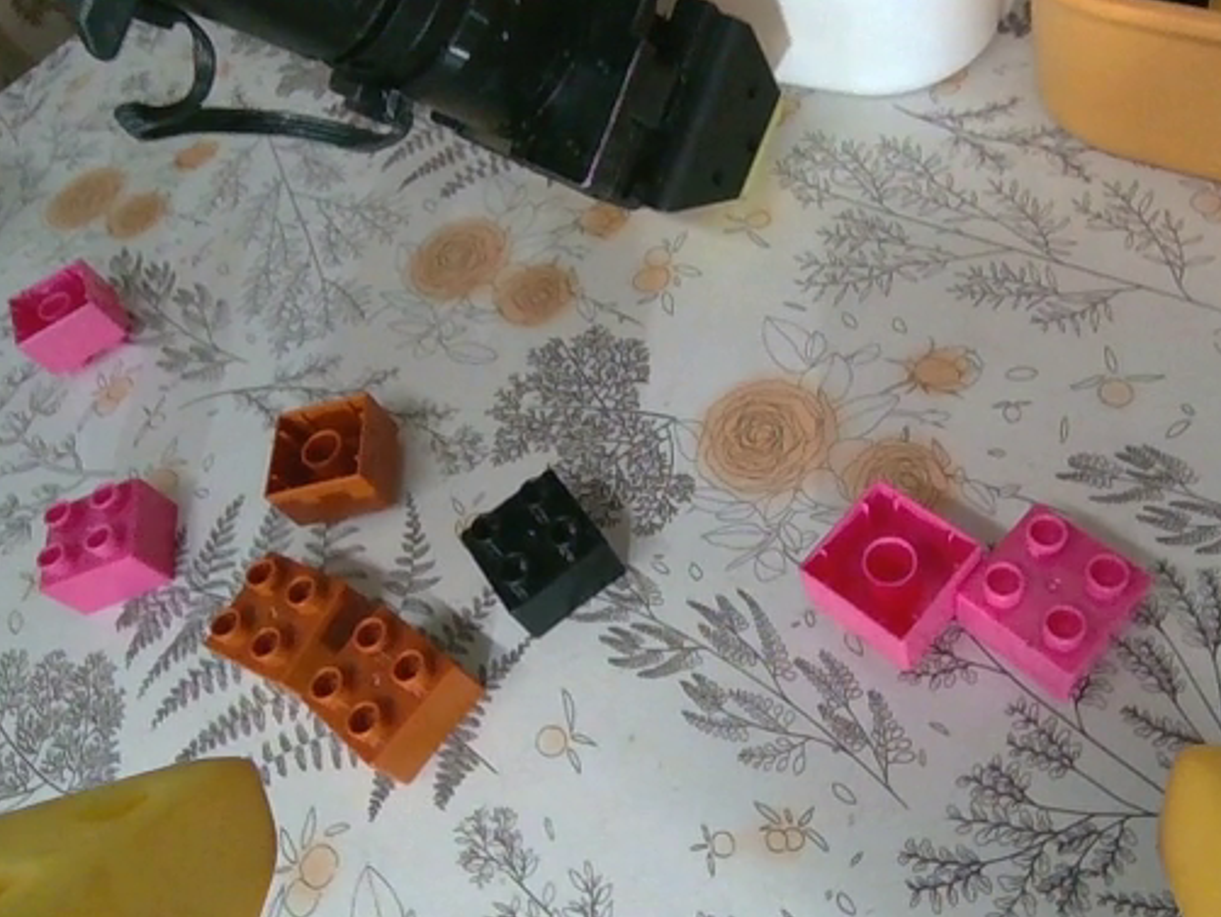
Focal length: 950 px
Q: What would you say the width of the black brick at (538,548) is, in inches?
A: 1.3 inches.
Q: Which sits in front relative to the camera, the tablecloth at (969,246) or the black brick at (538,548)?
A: The black brick.
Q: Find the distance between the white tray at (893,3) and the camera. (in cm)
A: 30.4 centimeters.
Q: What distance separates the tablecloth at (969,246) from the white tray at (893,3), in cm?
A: 8.2 centimeters.
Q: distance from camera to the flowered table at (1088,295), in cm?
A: 28.1 centimeters.
